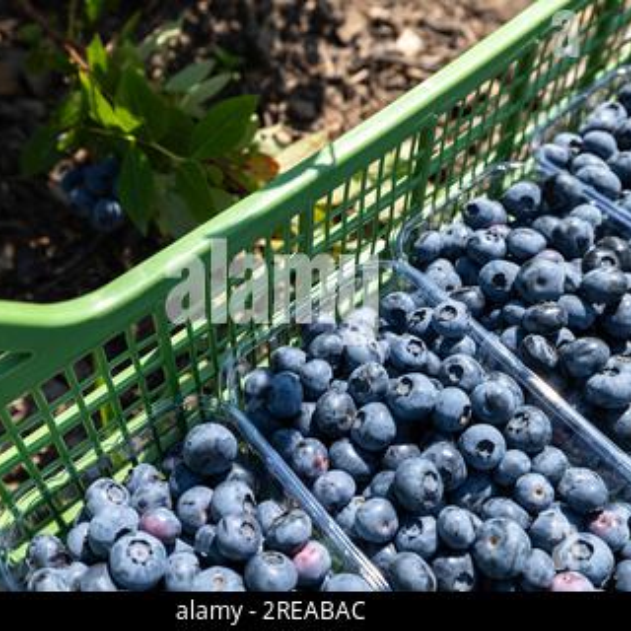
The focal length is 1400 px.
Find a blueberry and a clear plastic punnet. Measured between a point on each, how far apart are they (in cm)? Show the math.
Blueberry: at (584, 557), depth ≈ 42.1 cm
Clear plastic punnet: at (531, 387), depth ≈ 45.5 cm
Gap across the image ≈ 5.0 cm
Depth gap = 45.5 - 42.1 = 3.4 cm
Straight-line distance = sqrt(gap across the image^2 + depth gap^2) = sqrt(5.0^2 + 3.4^2) = 6.0 cm
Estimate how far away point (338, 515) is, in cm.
43.4
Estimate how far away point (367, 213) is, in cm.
49.2
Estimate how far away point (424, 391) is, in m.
0.438
